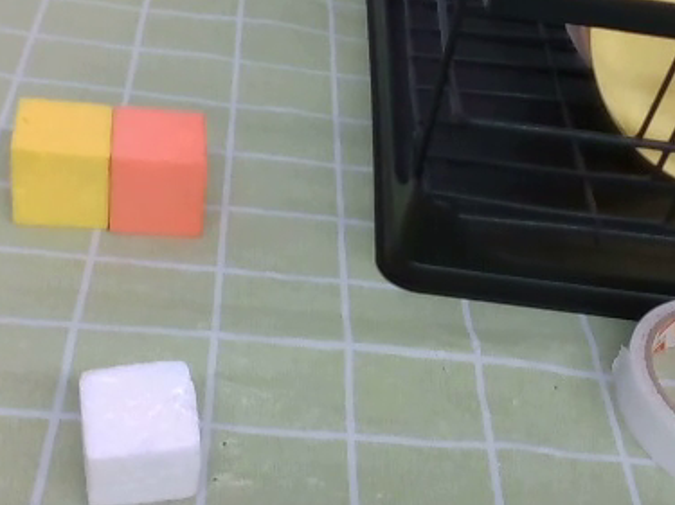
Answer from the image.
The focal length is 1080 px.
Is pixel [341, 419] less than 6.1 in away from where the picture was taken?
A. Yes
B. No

B

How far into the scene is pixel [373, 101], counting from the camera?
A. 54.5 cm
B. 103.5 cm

A

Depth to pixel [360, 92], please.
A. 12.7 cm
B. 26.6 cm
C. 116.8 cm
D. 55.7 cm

D

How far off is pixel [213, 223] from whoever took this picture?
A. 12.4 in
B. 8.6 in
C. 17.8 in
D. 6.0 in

C

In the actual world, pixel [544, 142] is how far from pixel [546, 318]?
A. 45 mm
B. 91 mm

B

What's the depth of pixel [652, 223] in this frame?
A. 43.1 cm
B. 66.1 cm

A

